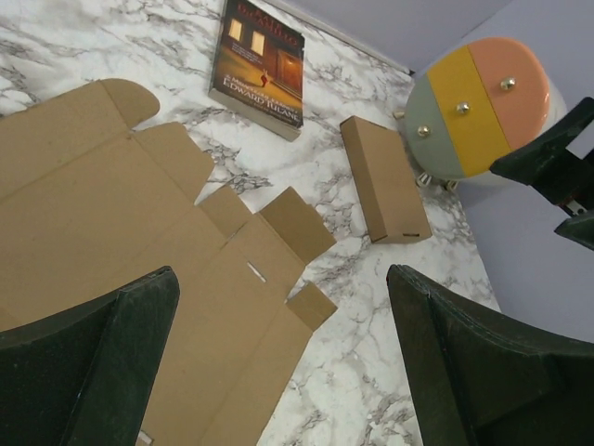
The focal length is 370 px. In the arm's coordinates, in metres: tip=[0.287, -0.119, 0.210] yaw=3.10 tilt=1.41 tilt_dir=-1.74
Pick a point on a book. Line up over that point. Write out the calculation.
Book: at (256, 79)
Going straight down, the gripper lands at: (127, 344)
Error right in the image ≈ 0.083 m
Error up in the image ≈ 0.338 m
Image right, in the arm's axes = (cos(yaw), sin(yaw)) = (cos(3.10), sin(3.10)) = (-0.999, 0.042)
Image up, in the arm's axes = (-sin(yaw), cos(yaw)) = (-0.042, -0.999)
Move = error right · image right + error up · image up = 0.083 · (-0.999, 0.042) + 0.338 · (-0.042, -0.999) = (-0.097, -0.334) m
New position = tip + move = (0.287, -0.119) + (-0.097, -0.334) = (0.190, -0.453) m
Distance to move = √((-0.097)² + (-0.334)²) = 0.348 m
Lined up already (within 0.02 m)? 0.348 ≥ 0.02, so no
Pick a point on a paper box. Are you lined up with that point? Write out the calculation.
Paper box: at (394, 214)
Going straight down, the gripper lands at: (127, 344)
Error right in the image ≈ 0.336 m
Error up in the image ≈ 0.225 m
Image right, in the arm's axes = (cos(yaw), sin(yaw)) = (cos(3.10), sin(3.10)) = (-0.999, 0.042)
Image up, in the arm's axes = (-sin(yaw), cos(yaw)) = (-0.042, -0.999)
Move = error right · image right + error up · image up = 0.336 · (-0.999, 0.042) + 0.225 · (-0.042, -0.999) = (-0.345, -0.211) m
New position = tip + move = (0.287, -0.119) + (-0.345, -0.211) = (-0.058, -0.330) m
Distance to move = √((-0.345)² + (-0.211)²) = 0.404 m
Lined up (within 0.02 m)? 0.404 ≥ 0.02, so no
